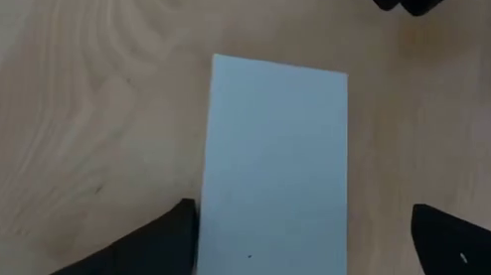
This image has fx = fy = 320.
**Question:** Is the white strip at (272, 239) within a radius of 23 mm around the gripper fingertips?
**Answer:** Yes.

